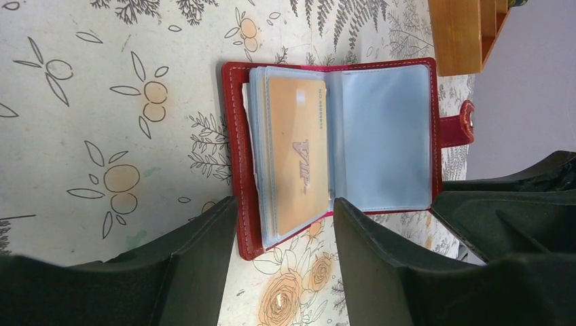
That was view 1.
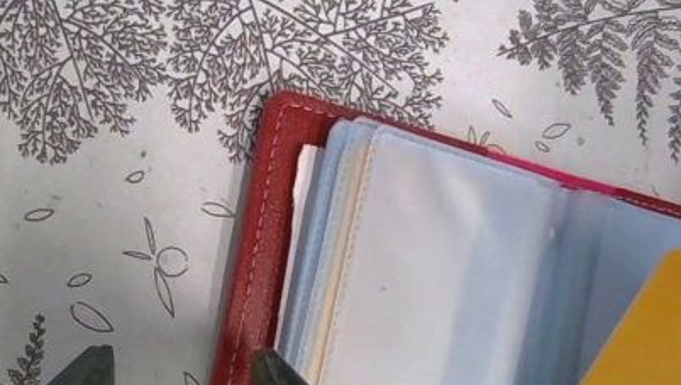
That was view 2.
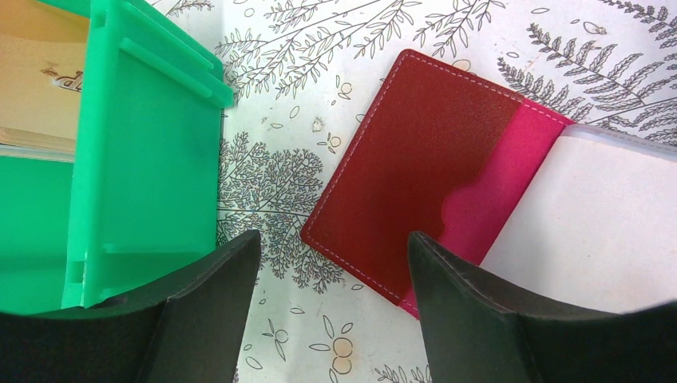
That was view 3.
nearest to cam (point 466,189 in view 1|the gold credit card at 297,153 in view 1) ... gold credit card at 297,153 in view 1
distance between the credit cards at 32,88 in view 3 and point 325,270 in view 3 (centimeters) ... 15
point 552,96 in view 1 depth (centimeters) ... 49
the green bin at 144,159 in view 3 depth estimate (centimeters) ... 14
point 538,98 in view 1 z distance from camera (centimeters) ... 51
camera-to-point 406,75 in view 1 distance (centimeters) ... 18
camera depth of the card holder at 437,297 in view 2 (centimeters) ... 17
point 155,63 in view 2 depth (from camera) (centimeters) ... 15
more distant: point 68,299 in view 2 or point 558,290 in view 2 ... point 558,290 in view 2
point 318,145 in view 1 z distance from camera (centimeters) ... 18
